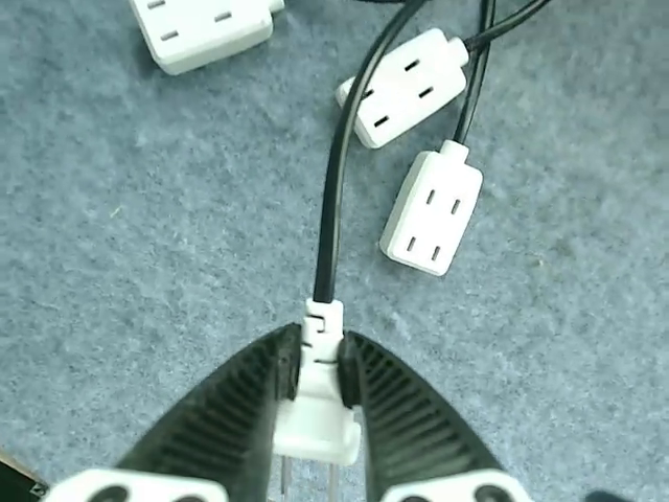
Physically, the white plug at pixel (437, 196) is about 0.057 m in length.
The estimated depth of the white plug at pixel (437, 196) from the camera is 0.201 m.
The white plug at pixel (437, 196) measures 0.033 m across.
